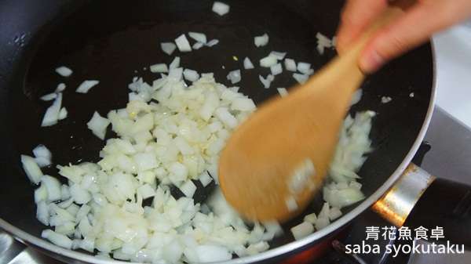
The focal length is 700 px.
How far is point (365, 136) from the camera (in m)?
0.494
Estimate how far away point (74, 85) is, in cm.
52.9
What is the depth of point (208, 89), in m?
0.520
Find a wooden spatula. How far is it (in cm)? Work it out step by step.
Position in the image: (291, 141)
Opposite edges: (238, 210), (393, 8)
Apparent span = sqrt((393 - 238)^2 + (210 - 8)^2) = 255 px
Real span: about 16.0 cm
Depth = focal length * real span / apparent span = 700 * 16.0 / 255 = 43.9 cm
